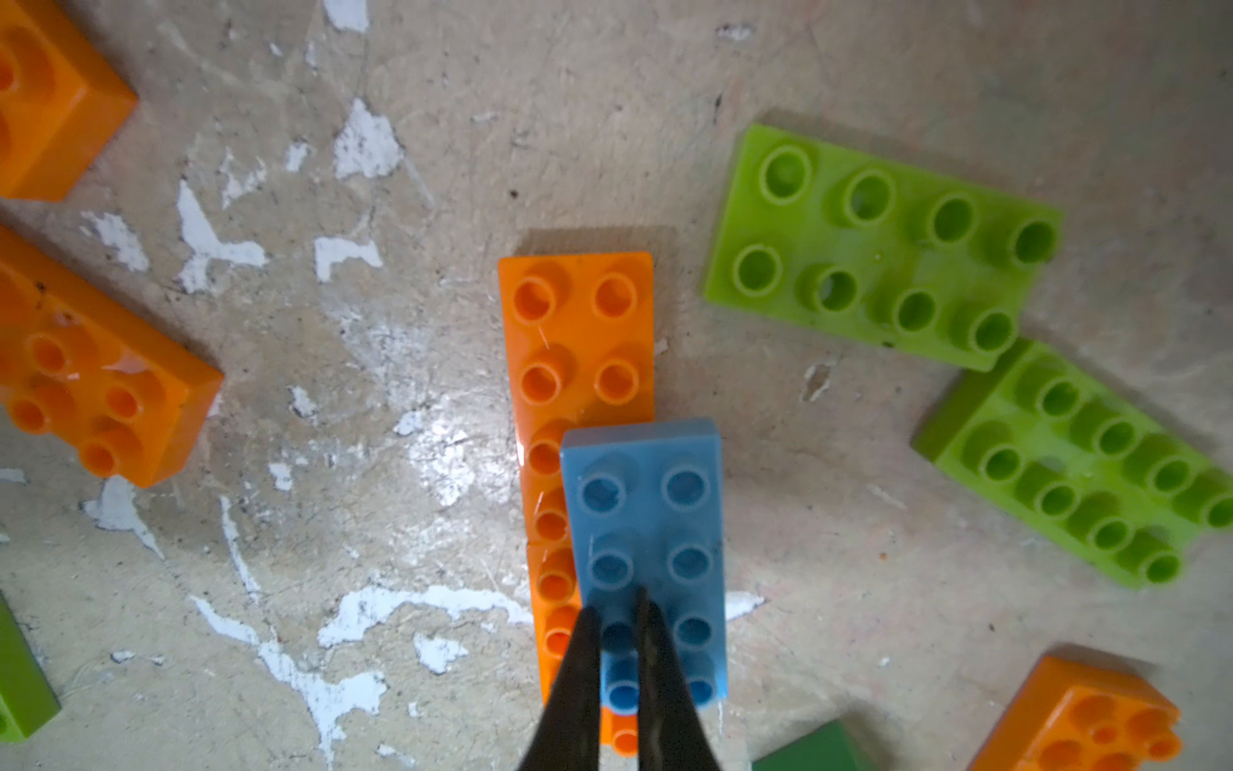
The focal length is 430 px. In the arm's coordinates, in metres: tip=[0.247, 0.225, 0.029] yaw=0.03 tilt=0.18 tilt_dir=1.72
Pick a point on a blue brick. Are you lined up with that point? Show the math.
Blue brick: at (642, 521)
Where the gripper would land: (616, 631)
Gap right in the picture ≈ 0.005 m
Gap up in the picture ≈ 0.026 m
Picture right, in the arm's axes = (cos(yaw), sin(yaw)) = (cos(0.03), sin(0.03)) = (1.000, 0.030)
Picture up, in the arm's axes = (-sin(yaw), cos(yaw)) = (-0.030, 1.000)
Move = gap right × picture right + gap up × picture up = 0.005 × (1.000, 0.030) + 0.026 × (-0.030, 1.000) = (0.004, 0.026) m
New position = tip + move = (0.247, 0.225) + (0.004, 0.026) = (0.251, 0.251) m
Length of the move = √(0.004² + 0.026²) = 0.026 m
Lined up (within 0.02 m)? 0.026 ≥ 0.02, so no
